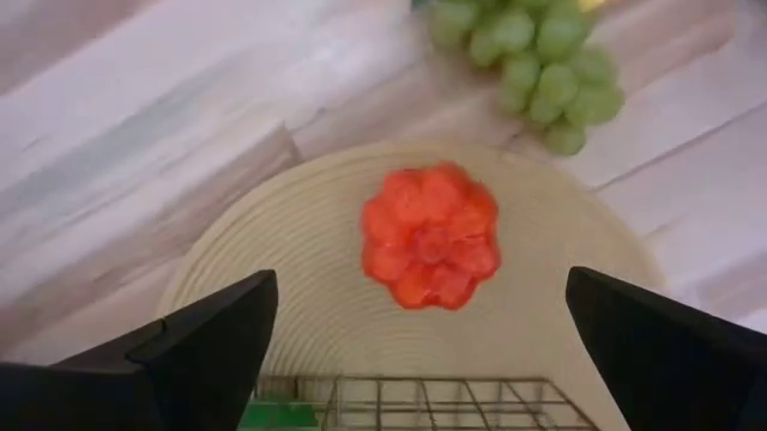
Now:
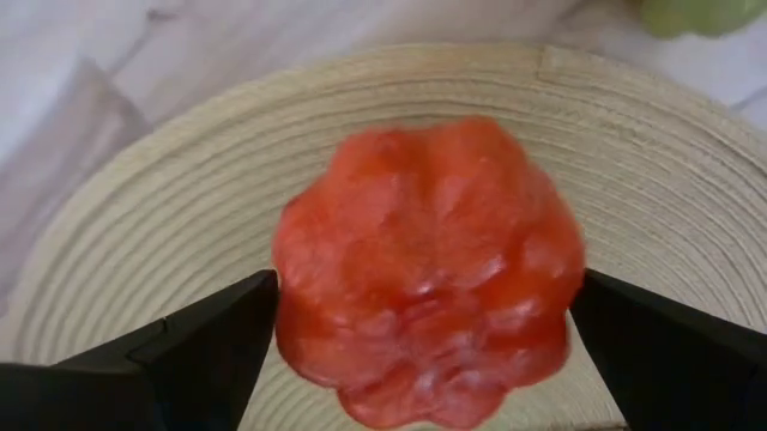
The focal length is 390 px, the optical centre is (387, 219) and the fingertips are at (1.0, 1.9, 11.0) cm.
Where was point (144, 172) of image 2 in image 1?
[294, 182]
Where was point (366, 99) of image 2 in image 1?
[415, 162]
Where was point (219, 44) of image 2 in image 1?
[350, 127]
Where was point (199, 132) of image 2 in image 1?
[329, 166]
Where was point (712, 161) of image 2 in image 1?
[582, 214]
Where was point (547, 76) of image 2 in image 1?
[502, 164]
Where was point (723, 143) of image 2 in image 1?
[587, 206]
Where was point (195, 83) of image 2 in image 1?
[333, 142]
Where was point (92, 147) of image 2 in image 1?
[269, 167]
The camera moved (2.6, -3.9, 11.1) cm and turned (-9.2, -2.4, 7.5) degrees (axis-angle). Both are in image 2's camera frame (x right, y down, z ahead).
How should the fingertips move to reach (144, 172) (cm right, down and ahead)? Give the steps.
Same point in image 1: (294, 182)
Lens distortion: small
Without the rotation = (294, 182) rotated by (9.2, 2.4, -7.5) degrees = (301, 130)
Parallax in x = 301 - 144 = 157 px
Pixels from centre = 301 - 387 = -86 px
Depth = (focal length * move right - pixels from centre * move ahead) / parallax = (390 * 2.6 - (-86) * 11.1) / 157 = (1014 - (-954.6)) / 157 = 1968.6 / 157 = 12.5 cm
Right of the camera = (x - centre x) * depth / focal length = (144 - 387) * 12.5 / 390 = -7.8 cm
Down from the camera = (y - centre y) * depth / focal length = (172 - 219) * 12.5 / 390 = -1.5 cm
Offset = (right, down, depth) - fingertips = (-7.8, -1.5, 12.5) - (1.0, 1.9, 11.0) = (-8.8, -3.4, 1.5) cm
Between the fingers? no
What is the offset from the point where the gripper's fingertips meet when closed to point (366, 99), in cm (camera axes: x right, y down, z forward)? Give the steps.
Same point in image 1: (415, 162)
Lens distortion: small
Without the rotation = (415, 162) rotated by (9.2, 2.4, -7.5) degrees = (421, 91)
Parallax in x = 421 - 366 = 55 px
Pixels from centre = 421 - 387 = 34 px
Depth = (focal length * move right - pixels from centre * move ahead) / parallax = (390 * 2.6 - 34 * 11.1) / 55 = (1014 - 377.4) / 55 = 636.6 / 55 = 11.6 cm
Right of the camera = (x - centre x) * depth / focal length = (366 - 387) * 11.6 / 390 = -0.6 cm
Down from the camera = (y - centre y) * depth / focal length = (99 - 219) * 11.6 / 390 = -3.6 cm
Offset = (right, down, depth) - fingertips = (-0.6, -3.6, 11.6) - (1.0, 1.9, 11.0) = (-1.6, -5.5, 0.6) cm
Between the fingers? no
